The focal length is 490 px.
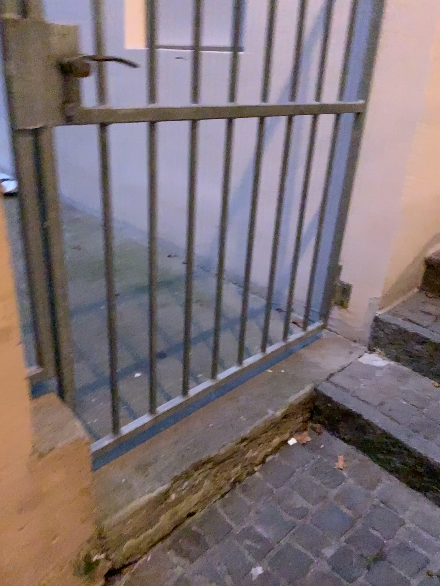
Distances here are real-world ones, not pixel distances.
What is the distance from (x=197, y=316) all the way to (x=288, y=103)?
83 cm

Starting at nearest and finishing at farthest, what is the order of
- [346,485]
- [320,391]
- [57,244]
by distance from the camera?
[57,244] → [346,485] → [320,391]

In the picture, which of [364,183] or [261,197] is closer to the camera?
[364,183]

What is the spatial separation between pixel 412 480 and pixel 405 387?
1.08 ft

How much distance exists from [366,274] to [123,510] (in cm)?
122

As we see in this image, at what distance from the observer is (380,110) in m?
1.65

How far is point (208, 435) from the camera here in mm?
1453

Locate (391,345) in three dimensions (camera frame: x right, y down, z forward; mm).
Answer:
(661, 226, 1867)

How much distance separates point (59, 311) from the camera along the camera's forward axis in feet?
3.48

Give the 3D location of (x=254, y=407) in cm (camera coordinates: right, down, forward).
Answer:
(12, 40, 160)

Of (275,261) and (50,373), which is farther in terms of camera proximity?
(275,261)

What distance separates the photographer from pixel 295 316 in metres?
1.99

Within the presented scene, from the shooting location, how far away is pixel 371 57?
1.62 m

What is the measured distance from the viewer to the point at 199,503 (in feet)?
4.68

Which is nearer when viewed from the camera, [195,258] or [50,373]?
[50,373]

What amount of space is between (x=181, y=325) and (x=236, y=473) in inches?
19.7

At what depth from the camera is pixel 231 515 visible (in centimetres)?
142

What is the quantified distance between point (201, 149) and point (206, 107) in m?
0.85

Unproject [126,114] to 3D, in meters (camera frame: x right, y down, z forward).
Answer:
(-0.19, -0.35, 1.00)

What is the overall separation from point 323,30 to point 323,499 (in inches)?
61.3

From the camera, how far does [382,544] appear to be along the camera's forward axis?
1.35 metres

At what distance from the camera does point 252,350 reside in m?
1.91

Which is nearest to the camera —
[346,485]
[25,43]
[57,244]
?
[25,43]
